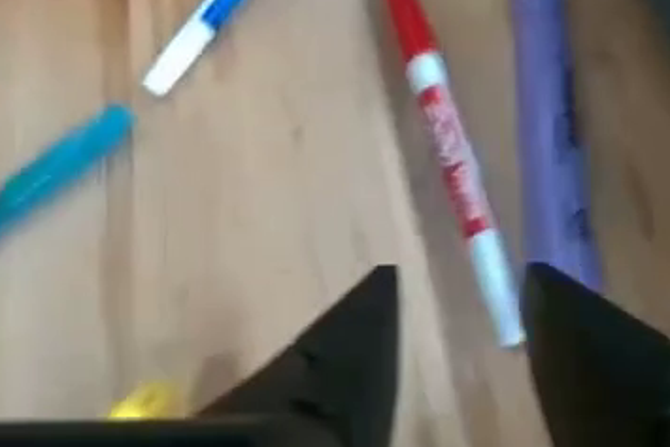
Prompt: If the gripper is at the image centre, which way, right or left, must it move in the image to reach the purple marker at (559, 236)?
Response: Right.

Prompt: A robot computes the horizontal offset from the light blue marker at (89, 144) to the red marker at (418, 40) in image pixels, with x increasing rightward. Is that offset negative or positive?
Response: Positive.

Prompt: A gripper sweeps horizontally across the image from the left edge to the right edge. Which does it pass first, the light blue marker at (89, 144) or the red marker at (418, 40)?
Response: The light blue marker.

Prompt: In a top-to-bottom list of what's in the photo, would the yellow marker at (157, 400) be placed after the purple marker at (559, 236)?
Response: Yes.

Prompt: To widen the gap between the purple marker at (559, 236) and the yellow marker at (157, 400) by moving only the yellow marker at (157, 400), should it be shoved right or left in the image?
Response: Left.

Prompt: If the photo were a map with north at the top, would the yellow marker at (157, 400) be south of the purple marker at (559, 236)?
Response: Yes.

